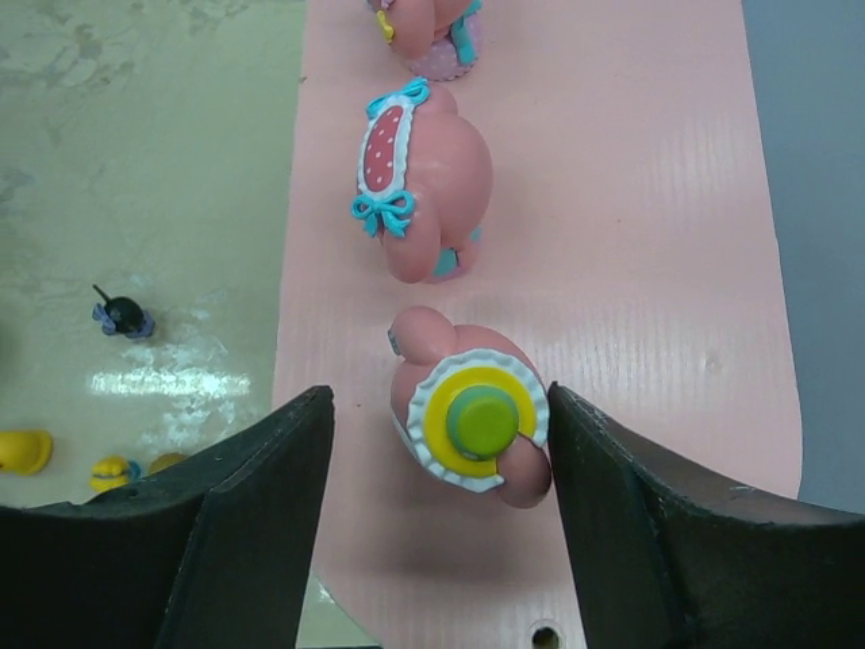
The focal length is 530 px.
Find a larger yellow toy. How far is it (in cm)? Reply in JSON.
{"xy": [25, 449], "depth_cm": 45.5}
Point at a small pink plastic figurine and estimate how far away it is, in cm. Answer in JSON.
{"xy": [469, 409], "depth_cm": 11.7}
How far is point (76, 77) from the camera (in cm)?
58.3
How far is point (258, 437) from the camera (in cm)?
10.4
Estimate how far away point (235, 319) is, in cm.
53.7
